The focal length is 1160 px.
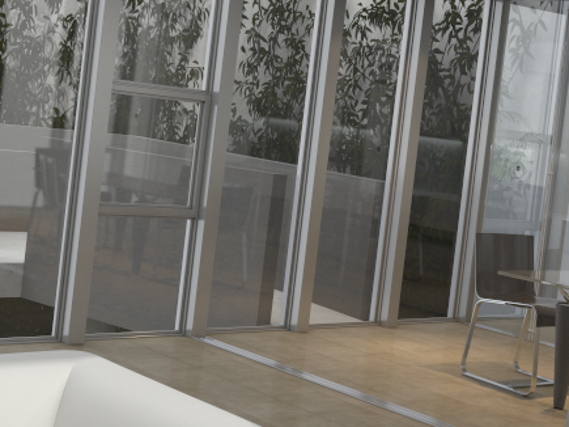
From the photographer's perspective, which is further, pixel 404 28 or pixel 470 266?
pixel 470 266

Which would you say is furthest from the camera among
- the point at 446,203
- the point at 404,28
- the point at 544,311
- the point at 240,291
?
the point at 446,203

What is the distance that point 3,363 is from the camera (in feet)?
11.5

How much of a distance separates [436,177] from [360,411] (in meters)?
3.36

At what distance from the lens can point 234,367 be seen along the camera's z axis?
7021 millimetres

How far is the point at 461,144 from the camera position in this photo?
9.38m

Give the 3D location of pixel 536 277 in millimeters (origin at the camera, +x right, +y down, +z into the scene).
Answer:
(1519, 382, 6919)

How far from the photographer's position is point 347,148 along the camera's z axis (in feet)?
28.1

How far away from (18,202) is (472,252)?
13.2 ft

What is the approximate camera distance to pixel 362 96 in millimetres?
8608

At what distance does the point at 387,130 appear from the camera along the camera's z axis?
882 centimetres

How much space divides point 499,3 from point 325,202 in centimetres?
234

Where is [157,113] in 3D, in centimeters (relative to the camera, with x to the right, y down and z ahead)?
(-81, -64, 748)

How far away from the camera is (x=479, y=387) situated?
23.6ft

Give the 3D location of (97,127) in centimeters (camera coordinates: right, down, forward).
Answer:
(-113, -52, 708)

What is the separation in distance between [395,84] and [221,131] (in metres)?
1.75

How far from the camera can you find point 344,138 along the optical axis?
854 cm

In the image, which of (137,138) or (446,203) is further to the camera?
(446,203)

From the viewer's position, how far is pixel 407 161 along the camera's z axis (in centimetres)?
884

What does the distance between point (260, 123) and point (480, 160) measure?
89.7 inches

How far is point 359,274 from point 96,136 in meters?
2.61

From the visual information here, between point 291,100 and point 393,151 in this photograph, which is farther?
point 393,151

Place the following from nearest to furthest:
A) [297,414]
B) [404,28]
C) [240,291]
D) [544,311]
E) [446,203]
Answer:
1. [297,414]
2. [544,311]
3. [240,291]
4. [404,28]
5. [446,203]
